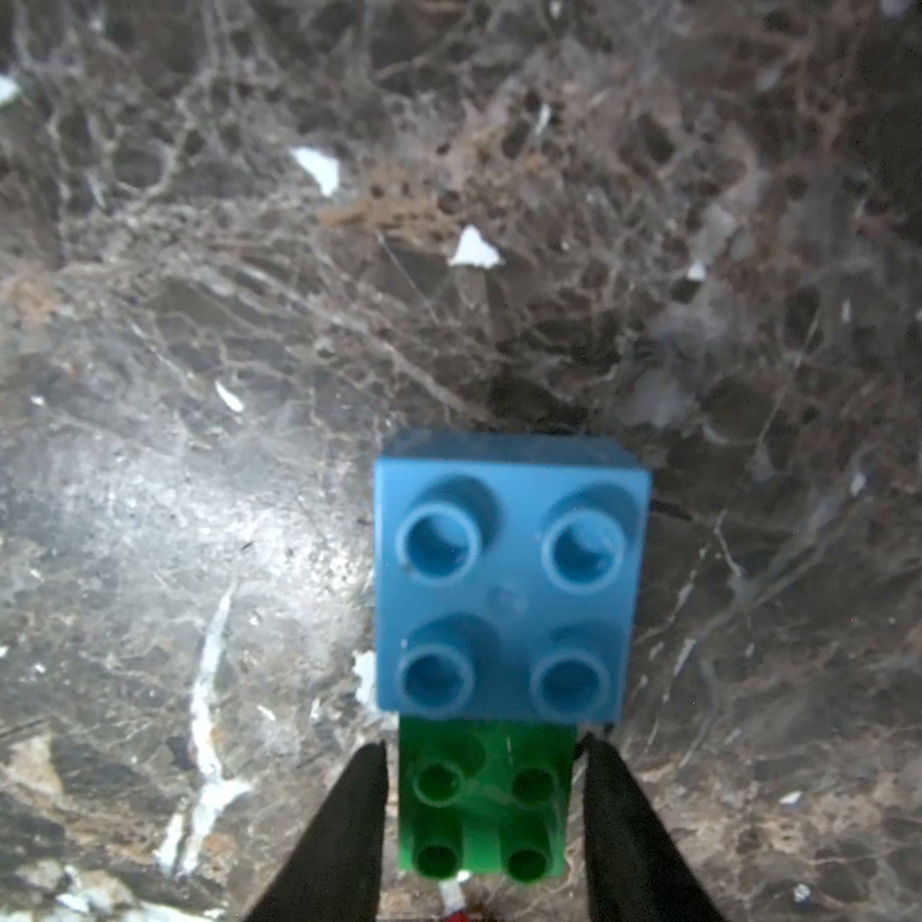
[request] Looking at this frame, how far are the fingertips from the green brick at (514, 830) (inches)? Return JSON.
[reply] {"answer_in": 0.4}
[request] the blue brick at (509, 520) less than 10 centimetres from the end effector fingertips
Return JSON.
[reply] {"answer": true}
